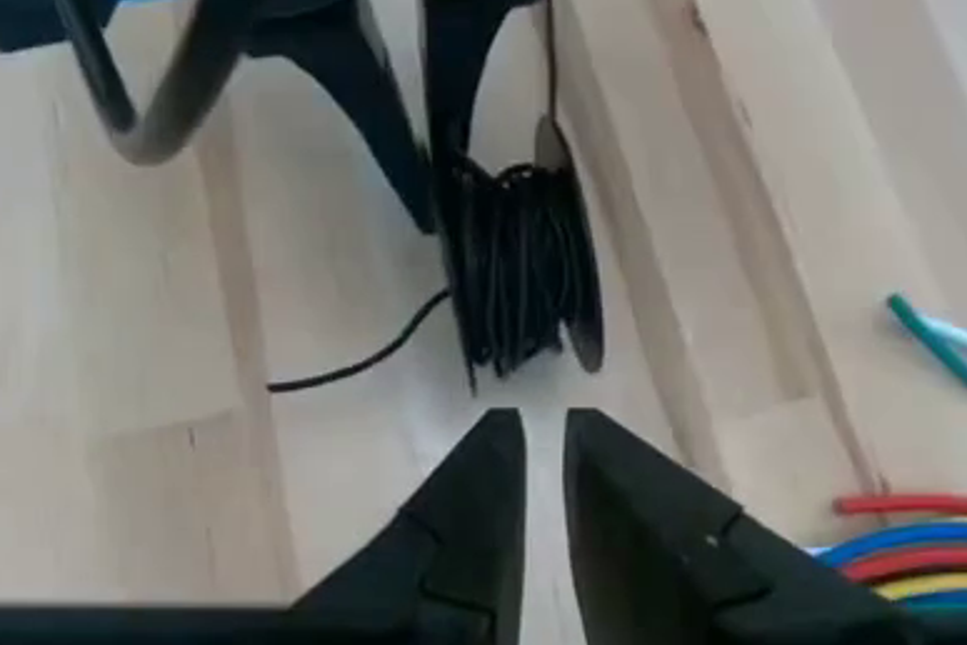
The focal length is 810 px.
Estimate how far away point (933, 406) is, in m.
0.248
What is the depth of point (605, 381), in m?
0.239
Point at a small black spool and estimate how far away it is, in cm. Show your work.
Pixel: (513, 216)
Endpoints: (446, 266), (591, 240)
Apparent span = √((591 - 446)² + (266 - 240)²) = 147 px
Physical span ≈ 3.7 cm
Depth = focal length · physical span / apparent span = 810 · 3.7 / 147 = 20.4 cm
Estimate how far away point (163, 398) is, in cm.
22.5
